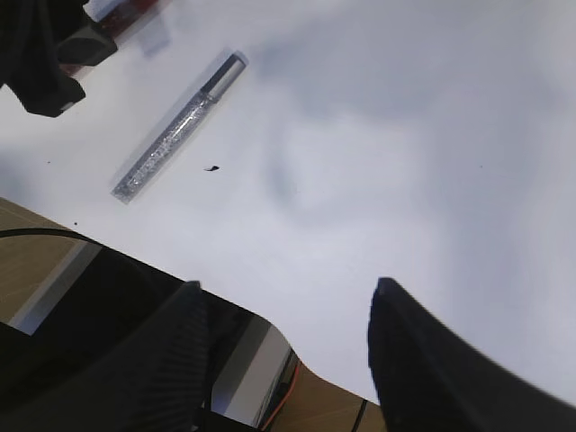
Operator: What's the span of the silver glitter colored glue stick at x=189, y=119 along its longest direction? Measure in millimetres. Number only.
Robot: 128
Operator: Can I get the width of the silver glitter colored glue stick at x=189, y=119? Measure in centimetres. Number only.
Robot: 1.5
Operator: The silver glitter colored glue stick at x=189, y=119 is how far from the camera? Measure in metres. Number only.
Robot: 0.294
